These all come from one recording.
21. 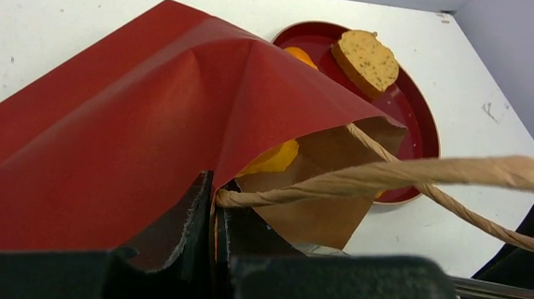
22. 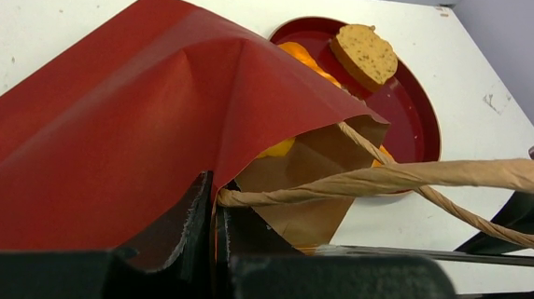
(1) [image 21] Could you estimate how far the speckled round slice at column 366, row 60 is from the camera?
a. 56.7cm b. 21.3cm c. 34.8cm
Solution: a. 56.7cm
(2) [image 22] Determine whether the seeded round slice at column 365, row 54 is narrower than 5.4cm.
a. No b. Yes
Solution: a. No
